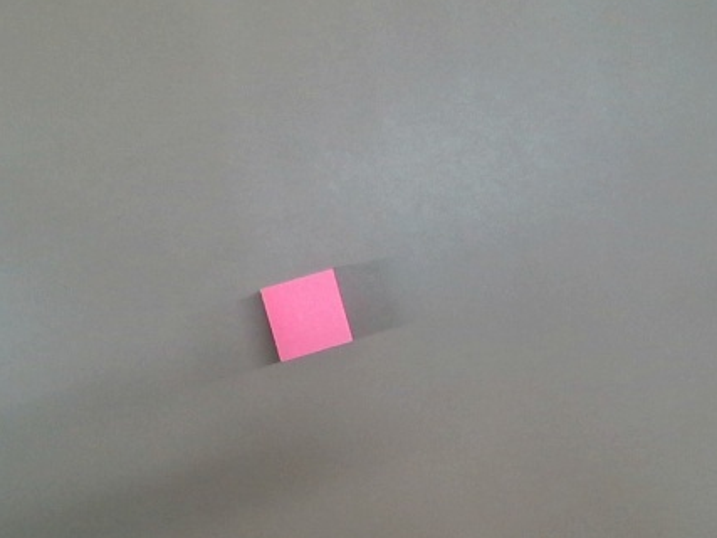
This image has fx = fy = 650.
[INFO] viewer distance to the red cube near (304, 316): 509 mm
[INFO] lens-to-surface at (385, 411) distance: 572 mm
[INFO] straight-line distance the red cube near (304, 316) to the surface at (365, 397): 109 mm
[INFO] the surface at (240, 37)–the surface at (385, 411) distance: 342 mm
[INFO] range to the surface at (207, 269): 564 mm
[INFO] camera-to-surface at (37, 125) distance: 558 mm
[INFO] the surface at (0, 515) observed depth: 567 mm
